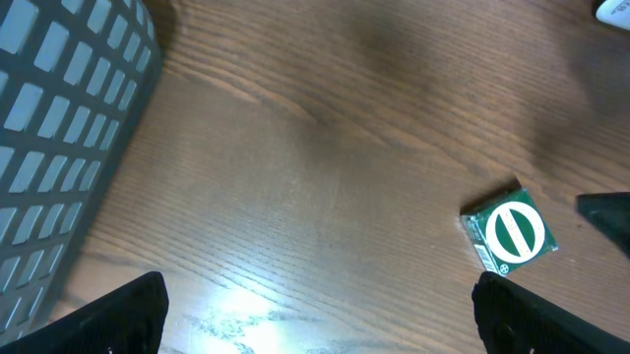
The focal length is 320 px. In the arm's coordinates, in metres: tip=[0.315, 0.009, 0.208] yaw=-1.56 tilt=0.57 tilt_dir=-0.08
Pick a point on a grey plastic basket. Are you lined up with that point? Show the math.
Grey plastic basket: pixel (82, 60)
Going straight down, the gripper lands at: (301, 235)
Error right in the picture ≈ -0.143 m
Error up in the picture ≈ 0.116 m
Picture right, in the arm's axes = (cos(yaw), sin(yaw)) = (cos(-1.56), sin(-1.56)) = (0.011, -1.000)
Picture up, in the arm's axes = (-sin(yaw), cos(yaw)) = (1.000, 0.011)
Move = error right * picture right + error up * picture up = -0.143 * (0.011, -1.000) + 0.116 * (1.000, 0.011) = (0.114, 0.144) m
Target = tip + move = (0.315, 0.009) + (0.114, 0.144) = (0.429, 0.153) m
Length of the move = sqrt(0.114^2 + 0.144^2) = 0.184 m
Lined up (within 0.02 m)? 0.184 >= 0.02, so no
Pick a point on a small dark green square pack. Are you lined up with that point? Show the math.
Small dark green square pack: pixel (510, 236)
Going straight down, the gripper lands at: (301, 235)
Error right in the picture ≈ 0.192 m
Error up in the picture ≈ 0.003 m
Picture right, in the arm's axes = (cos(yaw), sin(yaw)) = (cos(-1.56), sin(-1.56)) = (0.011, -1.000)
Picture up, in the arm's axes = (-sin(yaw), cos(yaw)) = (1.000, 0.011)
Move = error right * picture right + error up * picture up = 0.192 * (0.011, -1.000) + 0.003 * (1.000, 0.011) = (0.005, -0.192) m
Target = tip + move = (0.315, 0.009) + (0.005, -0.192) = (0.320, -0.183) m
Length of the move = sqrt(0.005^2 + (-0.192)^2) = 0.192 m
Lined up (within 0.02 m)? 0.192 >= 0.02, so no
